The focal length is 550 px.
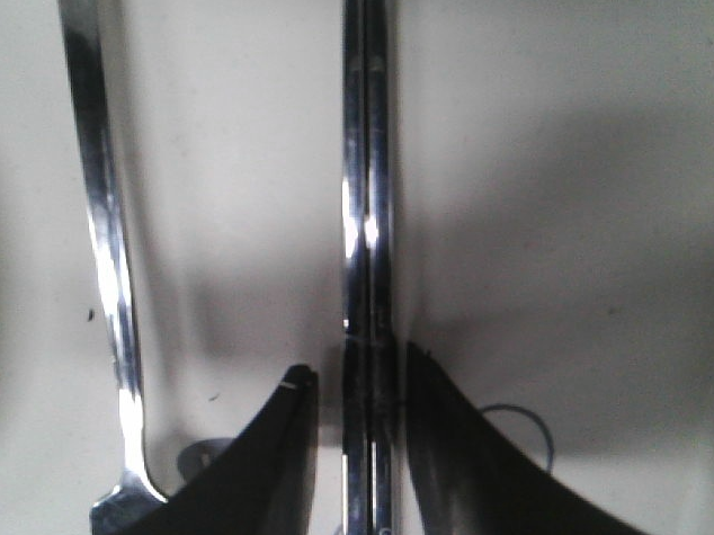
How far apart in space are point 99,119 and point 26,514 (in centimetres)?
10.3

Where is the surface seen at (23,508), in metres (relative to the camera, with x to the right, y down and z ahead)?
(-0.085, 0.061, 0.143)

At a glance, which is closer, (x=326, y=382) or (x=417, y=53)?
(x=417, y=53)

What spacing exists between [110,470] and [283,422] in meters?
0.073

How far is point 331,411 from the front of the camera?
0.129m

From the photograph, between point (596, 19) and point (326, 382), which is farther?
point (326, 382)

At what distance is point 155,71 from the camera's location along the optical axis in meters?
0.109

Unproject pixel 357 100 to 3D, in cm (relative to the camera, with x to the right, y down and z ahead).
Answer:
(0.0, -3.2, 10.7)

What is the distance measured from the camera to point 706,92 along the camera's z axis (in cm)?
10.4

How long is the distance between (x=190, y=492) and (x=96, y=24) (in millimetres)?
87

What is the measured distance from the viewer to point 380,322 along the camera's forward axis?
119mm

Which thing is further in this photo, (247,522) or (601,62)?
(601,62)

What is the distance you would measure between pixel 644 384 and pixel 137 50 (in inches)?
4.95

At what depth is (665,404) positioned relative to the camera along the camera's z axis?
0.404 feet

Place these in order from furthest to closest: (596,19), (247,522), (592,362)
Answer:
1. (592,362)
2. (596,19)
3. (247,522)

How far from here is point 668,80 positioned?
0.340 ft

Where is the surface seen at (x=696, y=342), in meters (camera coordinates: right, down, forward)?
(0.071, 0.016, 0.118)

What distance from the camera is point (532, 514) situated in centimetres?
6.5

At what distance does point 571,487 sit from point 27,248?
0.134m

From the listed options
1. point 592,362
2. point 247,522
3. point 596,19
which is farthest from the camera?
point 592,362

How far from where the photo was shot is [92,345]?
0.419ft

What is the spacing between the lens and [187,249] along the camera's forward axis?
120 mm

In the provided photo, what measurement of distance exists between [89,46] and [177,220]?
0.037 m
